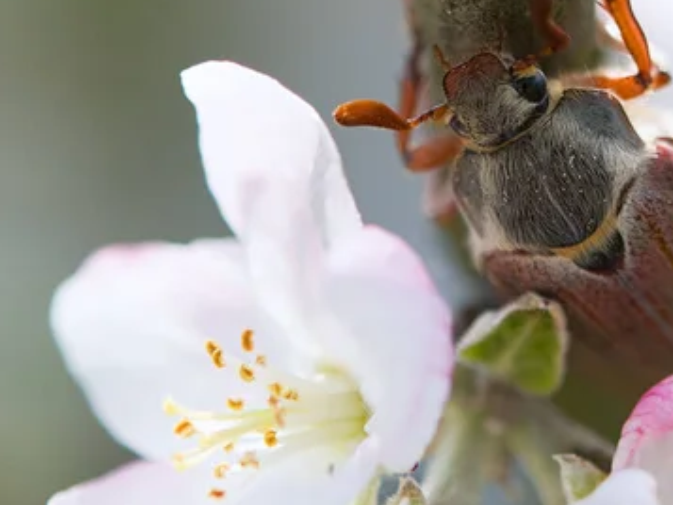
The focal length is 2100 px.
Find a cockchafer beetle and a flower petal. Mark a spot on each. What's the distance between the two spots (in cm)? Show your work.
Cockchafer beetle: at (596, 204), depth ~ 9.0 cm
Flower petal: at (272, 181), depth ~ 8.8 cm
Offset across the image ~ 1.4 cm
Depth offset = 9.0 - 8.8 = 0.2 cm
Straight-line distance = sqrt(offset across the image**2 + depth offset**2) = sqrt(1.4**2 + 0.2**2) = 1.4 cm
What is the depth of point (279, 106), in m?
0.09
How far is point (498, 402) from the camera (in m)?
0.09
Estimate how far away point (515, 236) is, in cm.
8.9
